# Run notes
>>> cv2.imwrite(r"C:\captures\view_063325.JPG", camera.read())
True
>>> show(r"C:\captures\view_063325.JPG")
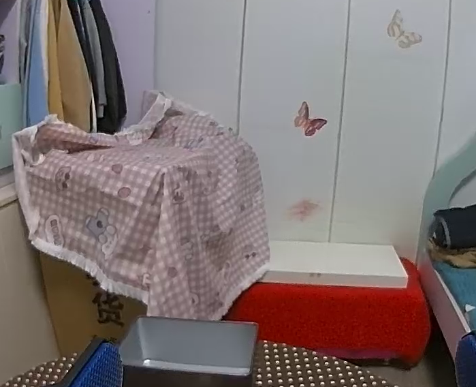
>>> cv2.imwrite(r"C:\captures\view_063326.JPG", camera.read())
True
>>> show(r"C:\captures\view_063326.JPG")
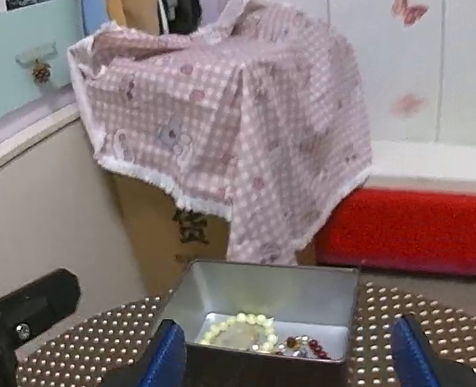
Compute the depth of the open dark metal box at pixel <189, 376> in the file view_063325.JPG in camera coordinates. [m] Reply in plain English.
In camera coordinates, the open dark metal box at pixel <189, 376> in the file view_063325.JPG has a depth of 0.38 m.
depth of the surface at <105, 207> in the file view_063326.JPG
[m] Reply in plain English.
Measured from the camera, the surface at <105, 207> in the file view_063326.JPG is 1.11 m away.
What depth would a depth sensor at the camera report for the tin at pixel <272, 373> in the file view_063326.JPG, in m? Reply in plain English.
The tin at pixel <272, 373> in the file view_063326.JPG is at a depth of 0.26 m.
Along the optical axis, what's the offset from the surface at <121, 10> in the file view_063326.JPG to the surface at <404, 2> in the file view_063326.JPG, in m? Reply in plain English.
The surface at <404, 2> in the file view_063326.JPG is more remote from the camera than the surface at <121, 10> in the file view_063326.JPG by 0.19 m.
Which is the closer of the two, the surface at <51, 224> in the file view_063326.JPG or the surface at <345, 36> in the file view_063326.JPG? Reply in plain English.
Of the surface at <51, 224> in the file view_063326.JPG and the surface at <345, 36> in the file view_063326.JPG, nearest the camera position is the surface at <51, 224> in the file view_063326.JPG.
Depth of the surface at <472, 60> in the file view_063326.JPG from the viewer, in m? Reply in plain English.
The surface at <472, 60> in the file view_063326.JPG lies at roughly 1.26 m from the camera.
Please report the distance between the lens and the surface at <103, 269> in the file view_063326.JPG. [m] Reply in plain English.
The camera is separated from the surface at <103, 269> in the file view_063326.JPG by 1.11 m.
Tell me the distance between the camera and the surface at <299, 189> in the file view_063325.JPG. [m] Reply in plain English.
From the lens, the surface at <299, 189> in the file view_063325.JPG is about 1.71 m away.
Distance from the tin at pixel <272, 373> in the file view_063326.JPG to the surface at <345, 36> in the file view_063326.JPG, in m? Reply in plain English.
The Euclidean distance from the surface at <345, 36> in the file view_063326.JPG to the tin at pixel <272, 373> in the file view_063326.JPG measures 1.37 m.
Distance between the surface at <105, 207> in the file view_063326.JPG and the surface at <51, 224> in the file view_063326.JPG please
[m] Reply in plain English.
The straight-line distance between the surface at <105, 207> in the file view_063326.JPG and the surface at <51, 224> in the file view_063326.JPG is 0.20 m.
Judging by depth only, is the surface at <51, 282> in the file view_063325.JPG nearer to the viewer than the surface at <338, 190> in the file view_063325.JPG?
yes
